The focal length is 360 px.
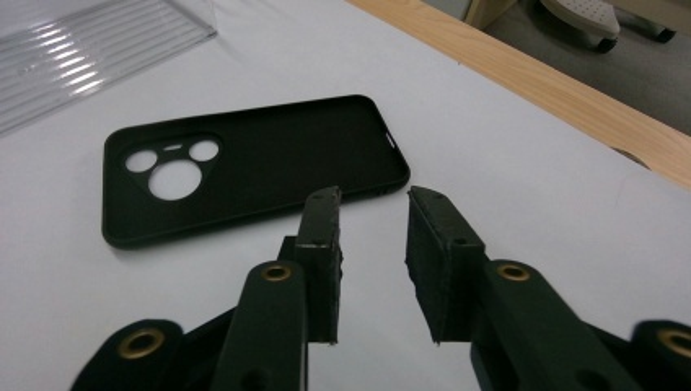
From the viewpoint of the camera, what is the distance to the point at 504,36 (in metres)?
1.464

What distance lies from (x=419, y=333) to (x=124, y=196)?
17.1 cm

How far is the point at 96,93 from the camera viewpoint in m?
0.238

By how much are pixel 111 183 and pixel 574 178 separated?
28.2 cm

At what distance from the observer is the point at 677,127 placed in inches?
48.18

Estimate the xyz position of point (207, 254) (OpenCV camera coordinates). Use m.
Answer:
(-0.070, 0.031, 0.182)

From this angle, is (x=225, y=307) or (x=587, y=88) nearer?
(x=225, y=307)

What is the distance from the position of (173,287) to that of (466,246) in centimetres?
15.0

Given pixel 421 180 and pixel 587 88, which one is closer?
pixel 421 180

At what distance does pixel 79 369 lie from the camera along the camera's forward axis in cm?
14.9

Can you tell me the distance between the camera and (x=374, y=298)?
17.6 centimetres

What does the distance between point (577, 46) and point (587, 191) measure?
159.2 cm

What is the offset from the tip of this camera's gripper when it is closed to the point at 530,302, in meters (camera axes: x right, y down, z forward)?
(0.023, 0.012, -0.051)

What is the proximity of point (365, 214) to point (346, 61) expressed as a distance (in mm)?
140

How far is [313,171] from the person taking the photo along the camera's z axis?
21.4cm

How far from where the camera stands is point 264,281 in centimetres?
6.8

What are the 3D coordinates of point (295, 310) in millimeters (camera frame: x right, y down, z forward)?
(-8, 20, 60)

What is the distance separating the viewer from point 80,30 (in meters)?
0.271

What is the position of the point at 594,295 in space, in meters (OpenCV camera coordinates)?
(0.132, 0.053, 0.187)

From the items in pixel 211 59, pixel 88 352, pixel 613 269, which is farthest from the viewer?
pixel 211 59

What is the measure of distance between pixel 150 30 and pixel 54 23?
7.2 centimetres

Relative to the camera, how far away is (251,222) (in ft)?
0.635

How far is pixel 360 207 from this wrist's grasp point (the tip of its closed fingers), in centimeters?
9.3

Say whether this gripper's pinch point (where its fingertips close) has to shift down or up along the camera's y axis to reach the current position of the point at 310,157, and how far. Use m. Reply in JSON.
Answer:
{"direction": "up", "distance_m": 0.030}

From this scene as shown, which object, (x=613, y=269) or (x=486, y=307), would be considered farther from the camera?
(x=613, y=269)

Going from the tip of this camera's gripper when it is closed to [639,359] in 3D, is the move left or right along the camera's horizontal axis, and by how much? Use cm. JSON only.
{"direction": "right", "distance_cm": 3.9}

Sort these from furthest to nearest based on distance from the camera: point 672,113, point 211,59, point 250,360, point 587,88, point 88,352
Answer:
point 672,113
point 587,88
point 211,59
point 88,352
point 250,360
